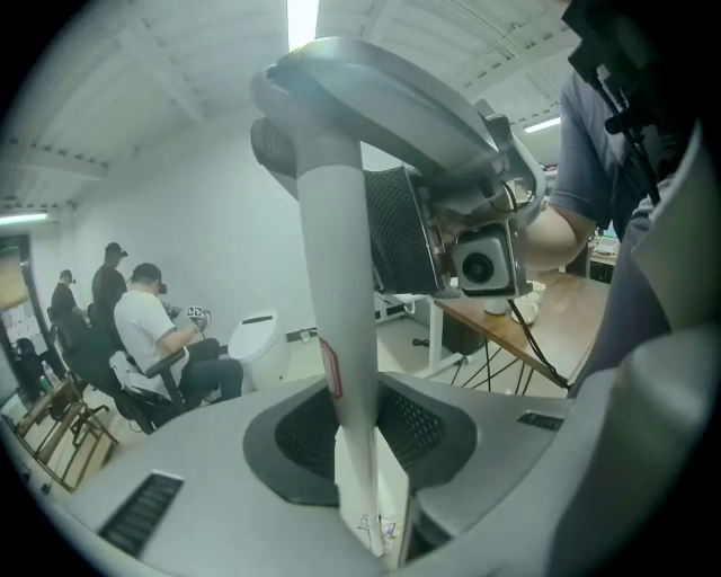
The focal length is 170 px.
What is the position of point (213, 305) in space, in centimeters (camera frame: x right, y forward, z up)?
(-160.7, 158.0, -26.1)

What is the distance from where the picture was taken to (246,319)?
1.402 meters

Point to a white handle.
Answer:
(337, 282)

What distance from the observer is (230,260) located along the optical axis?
1532 millimetres

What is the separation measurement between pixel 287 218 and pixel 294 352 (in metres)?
1.410

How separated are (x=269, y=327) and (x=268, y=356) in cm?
24.3

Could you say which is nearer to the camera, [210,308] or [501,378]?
[501,378]

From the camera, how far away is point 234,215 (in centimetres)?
144.1

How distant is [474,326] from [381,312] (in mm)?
1482

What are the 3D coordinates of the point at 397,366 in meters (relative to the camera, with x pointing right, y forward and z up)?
(0.348, 1.309, -0.703)

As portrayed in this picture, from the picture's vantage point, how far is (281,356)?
130.9cm

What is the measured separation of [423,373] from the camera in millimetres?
1093

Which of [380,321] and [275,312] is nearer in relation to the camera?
[275,312]

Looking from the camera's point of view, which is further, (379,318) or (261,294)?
(379,318)

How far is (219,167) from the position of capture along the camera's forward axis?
126.4cm

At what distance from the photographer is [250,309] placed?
1.696 meters

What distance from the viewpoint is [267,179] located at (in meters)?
1.440

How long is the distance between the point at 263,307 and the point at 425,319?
1.791m
